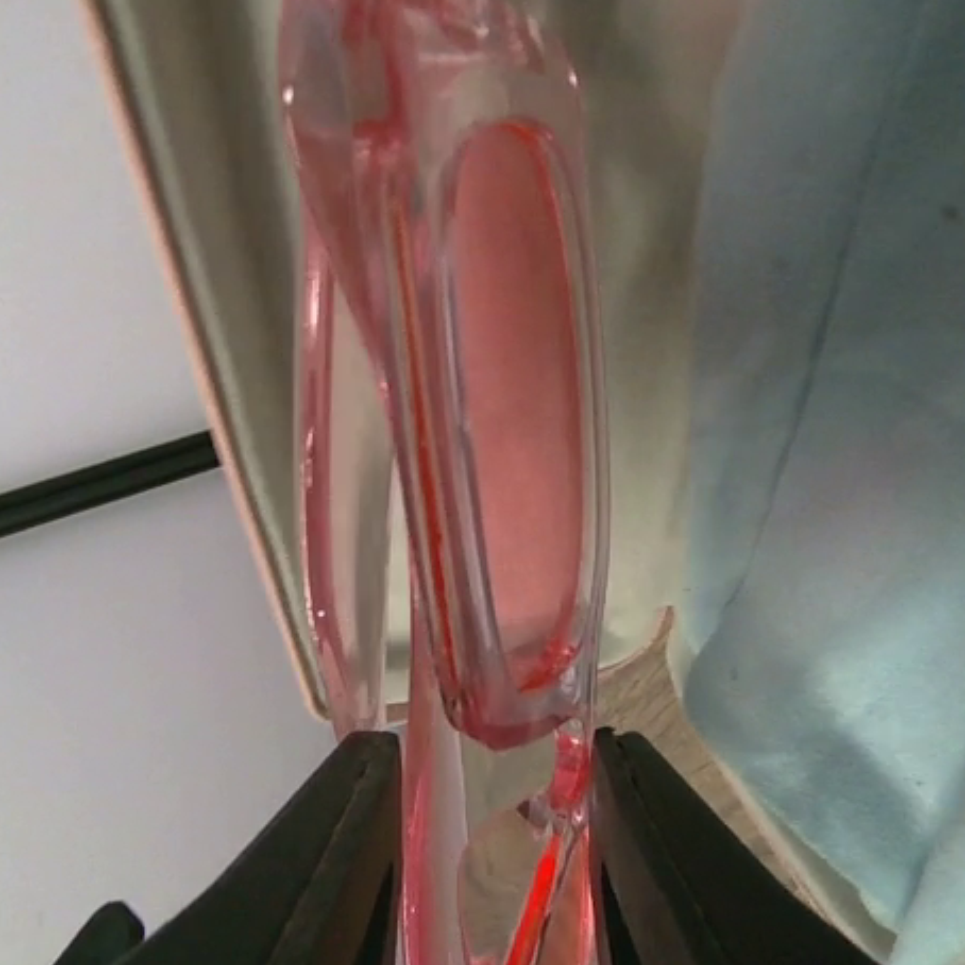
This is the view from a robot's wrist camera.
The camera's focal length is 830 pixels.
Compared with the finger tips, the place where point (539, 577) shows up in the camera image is higher.
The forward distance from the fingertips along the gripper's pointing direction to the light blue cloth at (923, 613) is 2.1 cm.
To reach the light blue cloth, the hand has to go right.
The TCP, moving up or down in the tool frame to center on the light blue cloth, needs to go 0.9 cm up.
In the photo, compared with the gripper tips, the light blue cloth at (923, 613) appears higher.
